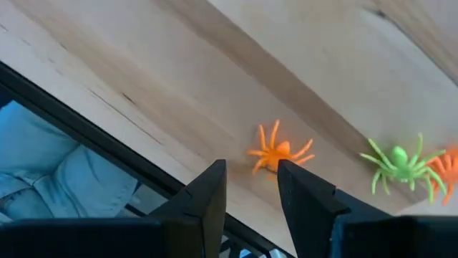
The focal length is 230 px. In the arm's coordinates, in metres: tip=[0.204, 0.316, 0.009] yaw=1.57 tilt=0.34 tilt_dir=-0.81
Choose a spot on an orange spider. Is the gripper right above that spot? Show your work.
Orange spider: at (278, 152)
Spot straight below the gripper: (260, 150)
Offset right in the image: about 0.009 m
Offset up in the image: about 0.001 m
Image right, in the arm's axes = (cos(yaw), sin(yaw)) = (cos(1.57), sin(1.57)) = (0.001, 1.000)
Image up, in the arm's axes = (-sin(yaw), cos(yaw)) = (-1.000, 0.001)
Move = offset right * image right + offset up * image up = 0.009 * (0.001, 1.000) + 0.001 * (-1.000, 0.001) = (-0.001, 0.009) m
Target = tip + move = (0.204, 0.316) + (-0.001, 0.009) = (0.203, 0.325) m
Distance to move = sqrt((-0.001)^2 + 0.009^2) = 0.009 m
Lined up (within 0.02 m)? 0.009 < 0.02, so yes
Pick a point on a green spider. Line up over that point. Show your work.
Green spider: at (401, 166)
Spot straight below the gripper: (260, 150)
Offset right in the image: about 0.066 m
Offset up in the image: about 0.002 m
Image right, in the arm's axes = (cos(yaw), sin(yaw)) = (cos(1.57), sin(1.57)) = (0.001, 1.000)
Image up, in the arm's axes = (-sin(yaw), cos(yaw)) = (-1.000, 0.001)
Move = offset right * image right + offset up * image up = 0.066 * (0.001, 1.000) + 0.002 * (-1.000, 0.001) = (-0.002, 0.066) m
Target = tip + move = (0.204, 0.316) + (-0.002, 0.066) = (0.202, 0.382) m
Distance to move = sqrt((-0.002)^2 + 0.066^2) = 0.066 m
Lined up already (within 0.02 m)? 0.066 >= 0.02, so no
